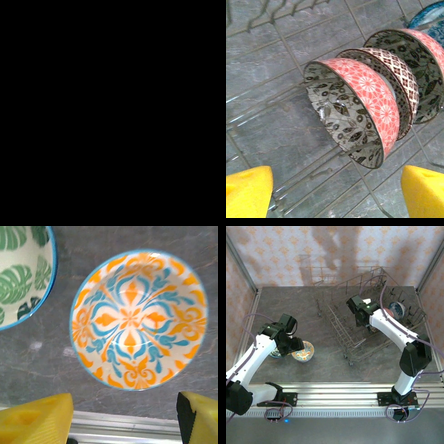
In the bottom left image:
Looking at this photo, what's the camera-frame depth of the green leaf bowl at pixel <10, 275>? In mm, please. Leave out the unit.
174
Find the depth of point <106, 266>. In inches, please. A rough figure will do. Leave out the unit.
5
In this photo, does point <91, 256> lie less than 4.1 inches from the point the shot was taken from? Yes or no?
No
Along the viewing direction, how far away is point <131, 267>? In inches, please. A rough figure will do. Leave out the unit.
6
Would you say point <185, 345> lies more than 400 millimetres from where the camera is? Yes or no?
No
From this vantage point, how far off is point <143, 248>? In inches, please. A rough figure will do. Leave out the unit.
8
